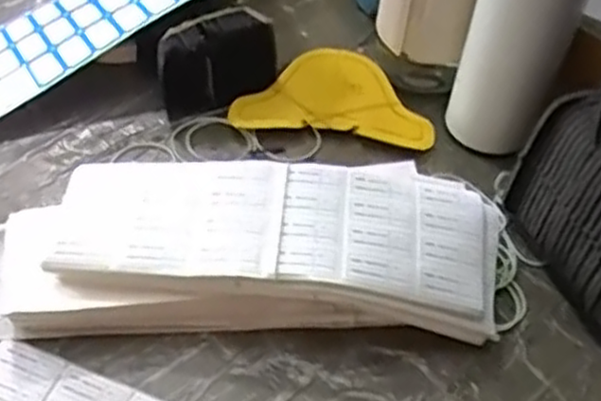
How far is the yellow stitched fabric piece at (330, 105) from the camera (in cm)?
57.5
